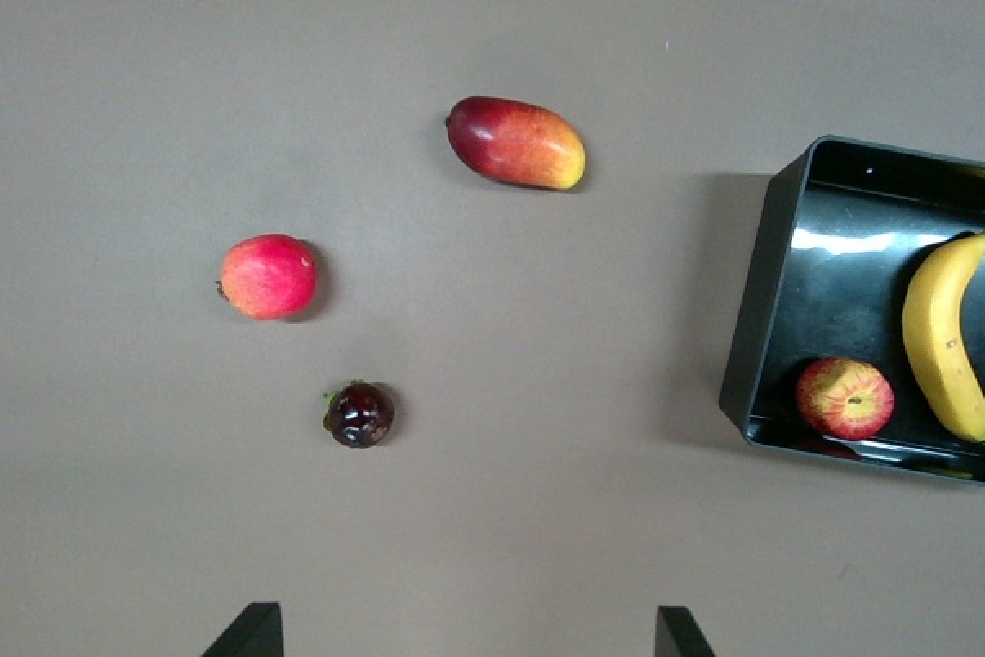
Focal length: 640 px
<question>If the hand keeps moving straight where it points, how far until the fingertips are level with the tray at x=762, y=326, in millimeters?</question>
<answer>about 360 mm</answer>
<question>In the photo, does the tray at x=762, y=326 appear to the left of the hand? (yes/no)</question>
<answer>no</answer>
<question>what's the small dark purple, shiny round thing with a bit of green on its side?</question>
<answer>It looks like a mangosteen, probably an artificial one given the glossy finish.</answer>
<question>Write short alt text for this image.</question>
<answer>Top-down view of assorted fruit on a plain gray surface, some of it in a dark container at the right.</answer>
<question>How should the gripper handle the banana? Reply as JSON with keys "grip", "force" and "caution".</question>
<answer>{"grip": "close across the middle of the curve", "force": "light", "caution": "bruises easily, and avoid hitting the container walls"}</answer>
